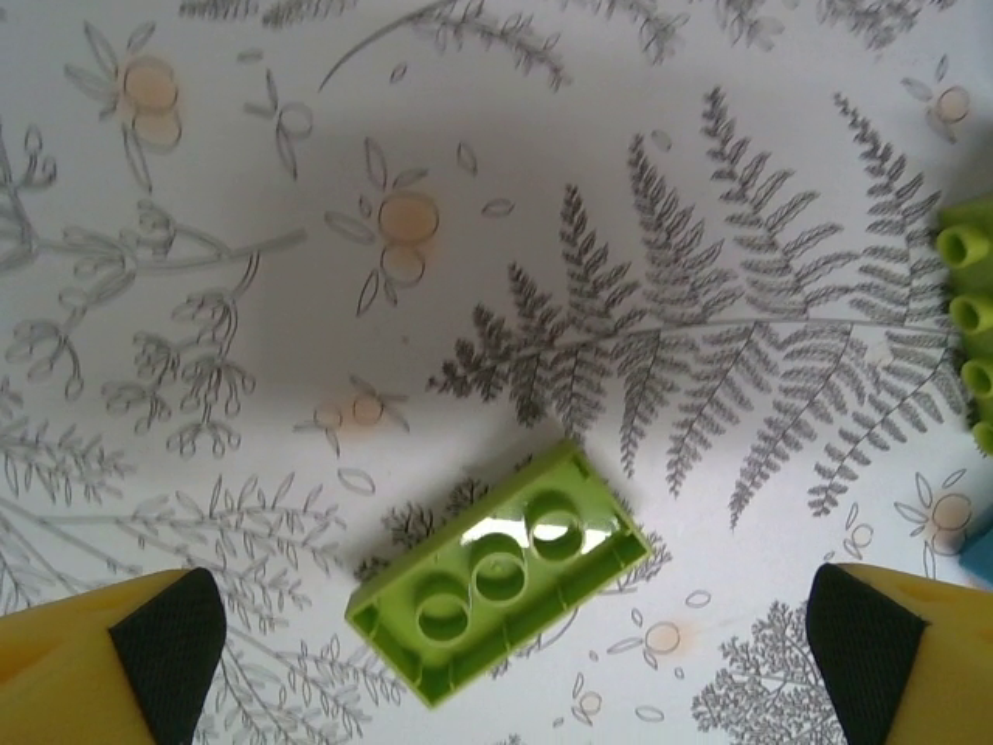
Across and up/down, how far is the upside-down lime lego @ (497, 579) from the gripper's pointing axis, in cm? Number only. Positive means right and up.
[-0.3, -3.3]

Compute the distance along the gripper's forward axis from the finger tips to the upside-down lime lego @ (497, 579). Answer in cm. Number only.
3.6

